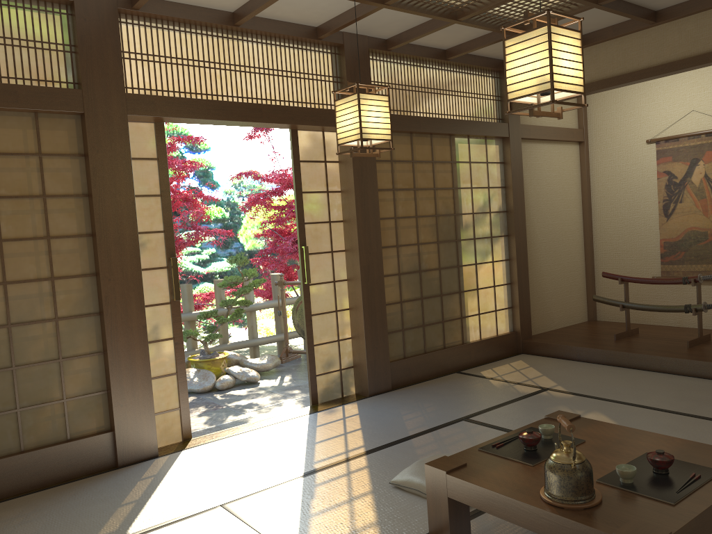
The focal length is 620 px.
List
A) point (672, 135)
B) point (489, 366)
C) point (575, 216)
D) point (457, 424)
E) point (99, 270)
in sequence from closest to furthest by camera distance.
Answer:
point (99, 270)
point (457, 424)
point (489, 366)
point (672, 135)
point (575, 216)

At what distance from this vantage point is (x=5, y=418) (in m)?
3.60

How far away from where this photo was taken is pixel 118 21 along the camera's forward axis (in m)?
3.89

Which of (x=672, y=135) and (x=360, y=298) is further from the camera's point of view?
(x=672, y=135)

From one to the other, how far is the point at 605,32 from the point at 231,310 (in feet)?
15.9

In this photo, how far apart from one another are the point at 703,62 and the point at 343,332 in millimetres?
3566

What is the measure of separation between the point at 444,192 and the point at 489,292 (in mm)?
1150

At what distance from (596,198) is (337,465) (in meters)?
4.92

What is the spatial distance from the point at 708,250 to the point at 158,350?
533 centimetres

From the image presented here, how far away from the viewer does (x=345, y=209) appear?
16.9 feet

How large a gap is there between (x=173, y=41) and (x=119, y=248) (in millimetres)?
1477

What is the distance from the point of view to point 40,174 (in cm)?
371

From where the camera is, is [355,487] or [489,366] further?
[489,366]

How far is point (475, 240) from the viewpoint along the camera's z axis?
6091 millimetres

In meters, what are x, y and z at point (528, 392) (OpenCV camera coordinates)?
(1.37, 1.00, 4.92)

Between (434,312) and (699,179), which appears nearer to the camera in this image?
(434,312)

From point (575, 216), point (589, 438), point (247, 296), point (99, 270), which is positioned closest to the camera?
point (589, 438)

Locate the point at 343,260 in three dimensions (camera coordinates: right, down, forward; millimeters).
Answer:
(-109, -56, 5229)

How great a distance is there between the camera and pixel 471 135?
594cm

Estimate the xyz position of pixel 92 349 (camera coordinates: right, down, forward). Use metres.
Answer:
(-1.66, 0.52, 3.89)

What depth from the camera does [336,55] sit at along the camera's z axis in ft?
16.6

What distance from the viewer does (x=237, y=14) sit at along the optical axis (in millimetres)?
4332

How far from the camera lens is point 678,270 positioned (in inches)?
254
